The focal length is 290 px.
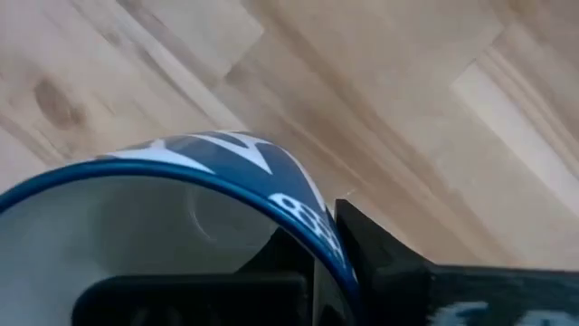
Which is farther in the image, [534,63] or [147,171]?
[534,63]

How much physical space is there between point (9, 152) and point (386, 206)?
8.46 inches

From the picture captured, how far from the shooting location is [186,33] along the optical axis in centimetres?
15.4

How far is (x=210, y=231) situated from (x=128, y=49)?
10.7 cm

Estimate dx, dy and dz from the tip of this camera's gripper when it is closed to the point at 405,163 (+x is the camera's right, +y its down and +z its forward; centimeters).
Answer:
(4.8, -1.9, 4.6)

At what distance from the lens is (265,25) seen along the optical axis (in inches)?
5.96

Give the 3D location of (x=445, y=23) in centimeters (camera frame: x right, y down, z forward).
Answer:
(7.6, -7.1, 14.7)

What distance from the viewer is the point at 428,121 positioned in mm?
153

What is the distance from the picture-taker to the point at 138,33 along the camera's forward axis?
0.508 feet

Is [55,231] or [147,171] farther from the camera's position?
[55,231]

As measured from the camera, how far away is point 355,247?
0.253 feet

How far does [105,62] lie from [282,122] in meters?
0.10

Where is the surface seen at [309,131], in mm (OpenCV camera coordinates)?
(8, -17, 156)

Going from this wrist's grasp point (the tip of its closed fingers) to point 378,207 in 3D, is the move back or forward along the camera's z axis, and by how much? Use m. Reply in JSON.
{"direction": "forward", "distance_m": 0.050}

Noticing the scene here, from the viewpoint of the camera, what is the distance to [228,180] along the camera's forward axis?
62 mm

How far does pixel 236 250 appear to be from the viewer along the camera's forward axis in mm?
158

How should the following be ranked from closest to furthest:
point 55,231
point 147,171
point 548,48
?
point 147,171
point 55,231
point 548,48

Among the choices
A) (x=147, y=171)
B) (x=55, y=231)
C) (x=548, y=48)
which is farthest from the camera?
(x=548, y=48)

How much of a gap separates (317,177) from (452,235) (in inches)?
3.16

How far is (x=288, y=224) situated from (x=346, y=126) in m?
0.10

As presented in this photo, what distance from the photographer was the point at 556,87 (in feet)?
0.48

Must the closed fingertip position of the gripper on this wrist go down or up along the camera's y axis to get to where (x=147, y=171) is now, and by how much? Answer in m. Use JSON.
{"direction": "up", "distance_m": 0.017}

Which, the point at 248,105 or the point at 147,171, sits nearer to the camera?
the point at 147,171

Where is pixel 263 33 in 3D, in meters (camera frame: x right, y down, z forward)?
(-0.016, -0.068, 0.152)

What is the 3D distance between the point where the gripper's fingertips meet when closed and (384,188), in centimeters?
6.1

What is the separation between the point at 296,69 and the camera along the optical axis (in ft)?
0.50

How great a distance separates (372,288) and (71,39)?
7.54 inches
